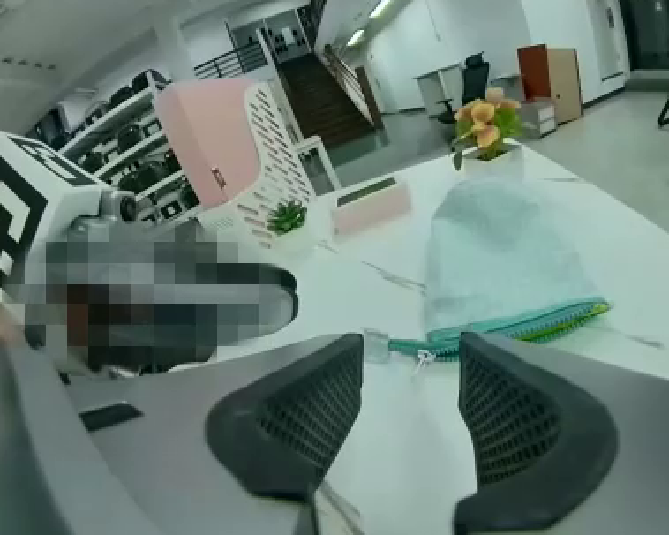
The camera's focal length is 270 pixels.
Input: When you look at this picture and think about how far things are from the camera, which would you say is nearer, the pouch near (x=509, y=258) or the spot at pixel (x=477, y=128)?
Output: the pouch near (x=509, y=258)
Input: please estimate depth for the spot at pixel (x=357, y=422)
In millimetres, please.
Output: ~192 millimeters
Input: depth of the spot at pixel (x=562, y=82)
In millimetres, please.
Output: ~1732 millimeters
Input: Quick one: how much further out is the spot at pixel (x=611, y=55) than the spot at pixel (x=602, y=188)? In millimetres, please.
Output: ~542 millimeters
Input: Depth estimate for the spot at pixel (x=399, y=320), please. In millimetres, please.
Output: ~251 millimeters
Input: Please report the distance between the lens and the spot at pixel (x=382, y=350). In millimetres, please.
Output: ~224 millimeters
